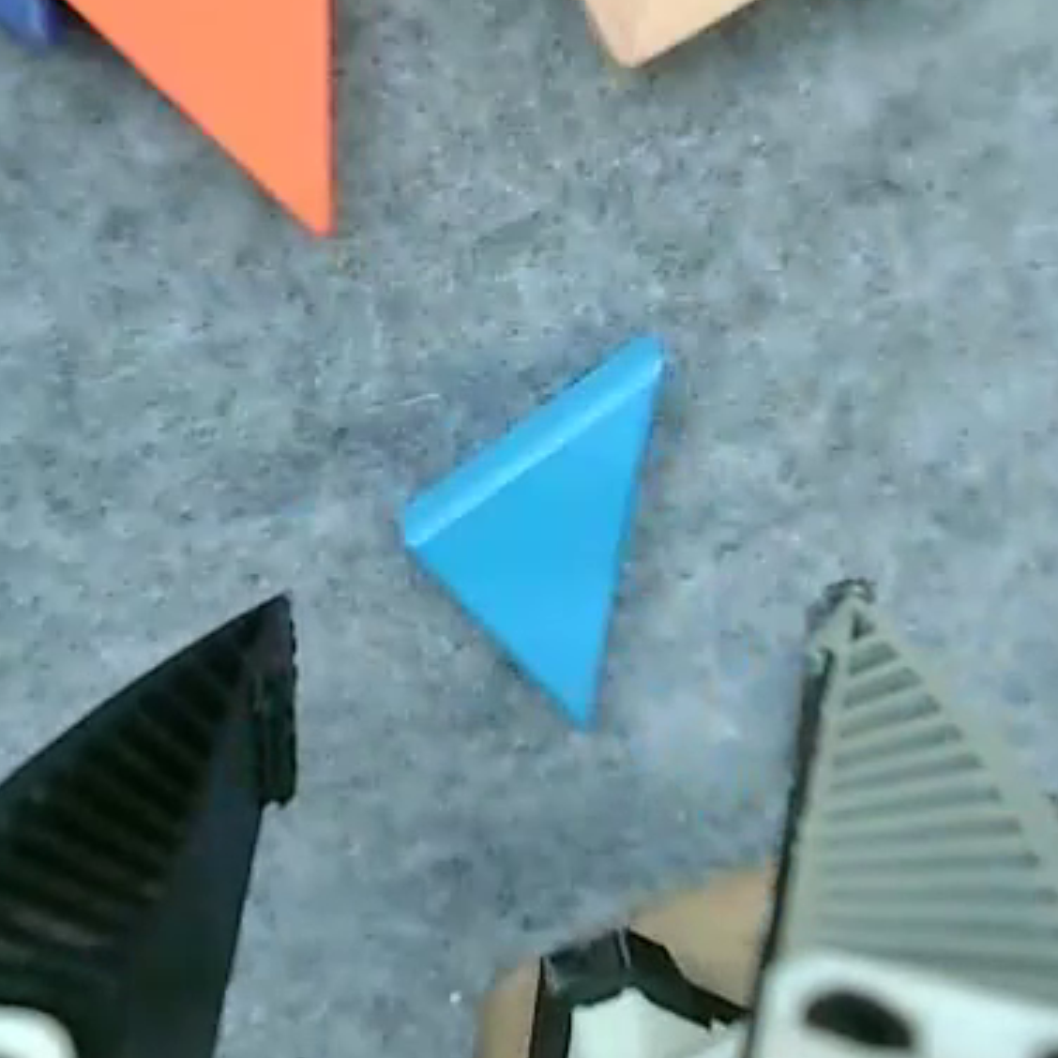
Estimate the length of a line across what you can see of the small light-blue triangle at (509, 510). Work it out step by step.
True span ≈ 2.4 cm
Edge pixels: (416, 492), (629, 535)
Apparent span = √((629 - 416)² + (535 - 492)²) = 217 px
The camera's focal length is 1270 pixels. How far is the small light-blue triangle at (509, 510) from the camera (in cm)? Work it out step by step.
Depth = focal length · true span / apparent span = 1270 · 2.4 / 217 = 14.0 cm
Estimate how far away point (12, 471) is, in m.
0.148
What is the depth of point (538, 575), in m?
0.144
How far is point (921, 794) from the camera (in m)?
0.092
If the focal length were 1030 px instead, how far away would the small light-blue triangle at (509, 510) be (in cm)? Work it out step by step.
Depth = focal length · true span / apparent span = 1030 · 2.4 / 217 = 11.4 cm
